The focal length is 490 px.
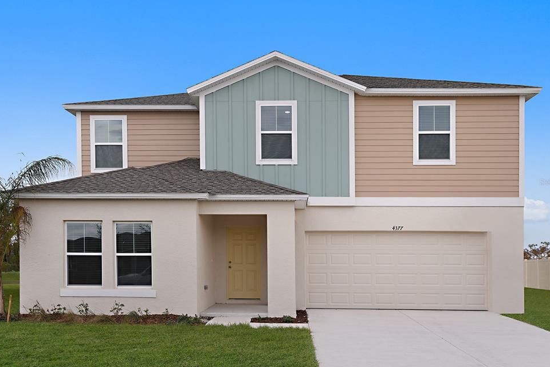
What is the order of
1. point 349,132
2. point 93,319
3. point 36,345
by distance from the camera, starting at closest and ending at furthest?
point 36,345 → point 93,319 → point 349,132

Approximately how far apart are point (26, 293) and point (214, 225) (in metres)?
4.90

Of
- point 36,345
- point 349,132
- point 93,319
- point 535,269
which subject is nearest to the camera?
point 36,345

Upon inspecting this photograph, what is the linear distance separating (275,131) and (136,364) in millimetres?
7626

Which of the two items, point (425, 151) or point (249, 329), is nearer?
point (249, 329)

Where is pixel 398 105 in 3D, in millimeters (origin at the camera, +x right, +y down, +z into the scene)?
(3420, -2150, 13512)

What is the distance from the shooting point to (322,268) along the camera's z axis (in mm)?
13576

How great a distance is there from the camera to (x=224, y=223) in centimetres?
1384

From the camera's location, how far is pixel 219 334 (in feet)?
30.9

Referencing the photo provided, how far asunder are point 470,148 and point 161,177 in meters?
8.35

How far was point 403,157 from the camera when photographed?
1346 centimetres

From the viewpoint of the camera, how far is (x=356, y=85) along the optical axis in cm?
1305

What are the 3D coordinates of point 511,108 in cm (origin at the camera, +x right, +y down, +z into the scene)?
(654, -207, 1349)

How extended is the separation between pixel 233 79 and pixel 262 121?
137 cm

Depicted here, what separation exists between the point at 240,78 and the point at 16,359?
856 cm

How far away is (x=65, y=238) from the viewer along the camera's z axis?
11.5m

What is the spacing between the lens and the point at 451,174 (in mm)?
13452

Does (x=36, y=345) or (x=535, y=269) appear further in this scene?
(x=535, y=269)

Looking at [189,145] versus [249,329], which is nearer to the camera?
[249,329]

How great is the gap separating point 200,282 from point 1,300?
448 cm

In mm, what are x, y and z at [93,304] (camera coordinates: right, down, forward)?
(-4188, 2790, 11310)

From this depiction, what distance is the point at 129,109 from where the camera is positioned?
1467 centimetres

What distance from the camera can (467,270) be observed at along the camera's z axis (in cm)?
1352
